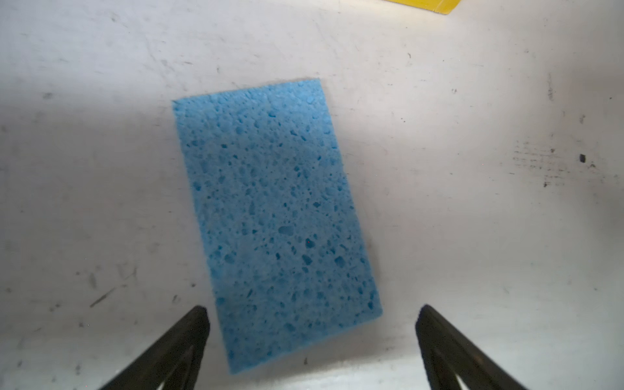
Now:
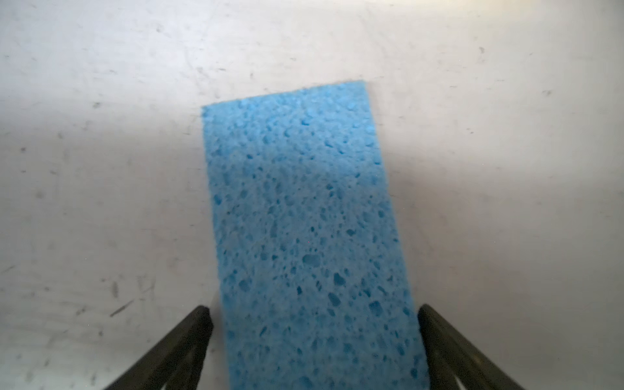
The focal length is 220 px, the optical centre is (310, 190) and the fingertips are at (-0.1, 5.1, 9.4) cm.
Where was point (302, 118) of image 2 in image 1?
[269, 111]
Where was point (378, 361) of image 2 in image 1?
[344, 301]
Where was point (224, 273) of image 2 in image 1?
[210, 250]
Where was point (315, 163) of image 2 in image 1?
[283, 149]
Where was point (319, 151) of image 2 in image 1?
[286, 139]
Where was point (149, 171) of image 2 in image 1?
[119, 163]
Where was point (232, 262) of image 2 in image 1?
[216, 240]
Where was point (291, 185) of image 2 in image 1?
[264, 169]
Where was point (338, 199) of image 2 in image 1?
[305, 178]
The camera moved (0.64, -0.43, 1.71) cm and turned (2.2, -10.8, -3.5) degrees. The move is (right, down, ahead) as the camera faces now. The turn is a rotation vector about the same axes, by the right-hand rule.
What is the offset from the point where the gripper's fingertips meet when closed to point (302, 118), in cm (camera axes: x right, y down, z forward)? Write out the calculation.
Same point in image 1: (269, 111)
Lens distortion: small
Without the rotation = (269, 111) rotated by (-2.2, 10.8, 3.5) degrees = (316, 120)
Shift in x = 316 - 302 = 14 px
Pixels from centre = 316 - 310 = 6 px
Depth = (focal length × move right - pixels from centre × move ahead) / shift = (220 × 0.64 - 6 × 1.71) / 14 = (140.8 - 10.26) / 14 = 130.54 / 14 = 9.3 cm
Right of the camera ≈ -0.3 cm
Down from the camera ≈ -2.8 cm
From the fingertips = (right, down, depth) - fingertips = (-0.3, -2.8, 9.3) - (-0.1, 5.1, 9.4) = (-0.2, -7.9, -0.1) cm
Would the fingertips close on that exact spot? no
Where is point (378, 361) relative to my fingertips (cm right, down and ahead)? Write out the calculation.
Same point in image 1: (344, 301)
Lens distortion: small
Without the rotation = (344, 301) rotated by (-2.2, 10.8, 3.5) degrees = (382, 321)
Shift in y = 321 - 361 = -40 px
Pixels from centre = 321 - 190 = 131 px
Depth = (focal length × move down - pixels from centre × move ahead) / shift = (220 × (-0.43) - 131 × 1.71) / (-40) = (-94.6 - 224.01) / (-40) = -318.61 / (-40) = 8.0 cm
Right of the camera ≈ 2.5 cm
Down from the camera ≈ 5.8 cm
From the fingertips = (right, down, depth) - fingertips = (2.5, 5.8, 8.0) - (-0.1, 5.1, 9.4) = (2.6, 0.7, -1.4) cm
Would the fingertips close on that exact spot? maybe
